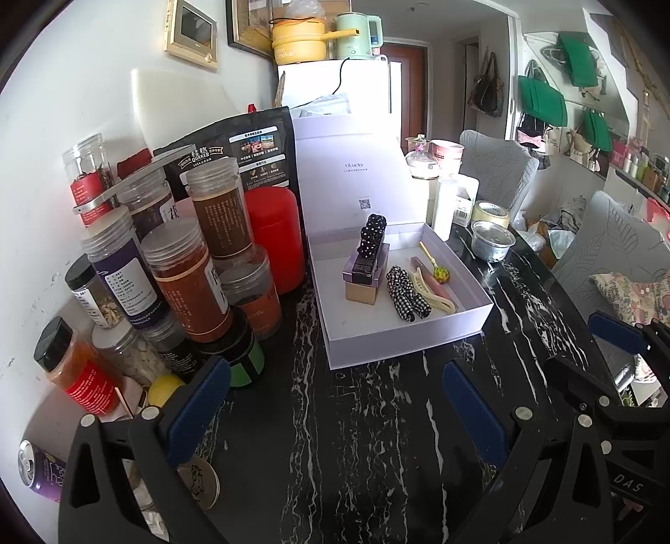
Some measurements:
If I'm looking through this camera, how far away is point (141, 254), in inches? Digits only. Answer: 7.3
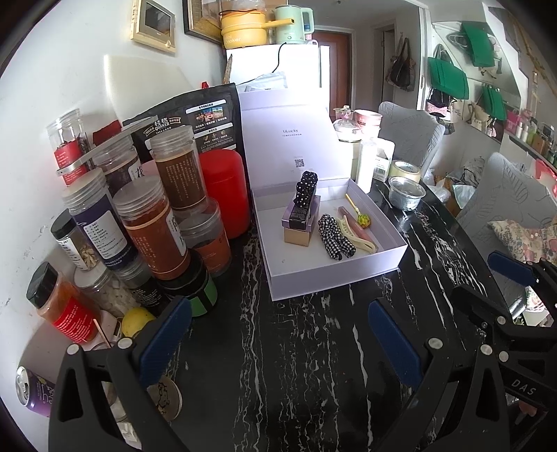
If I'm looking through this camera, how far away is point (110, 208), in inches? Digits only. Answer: 6.9
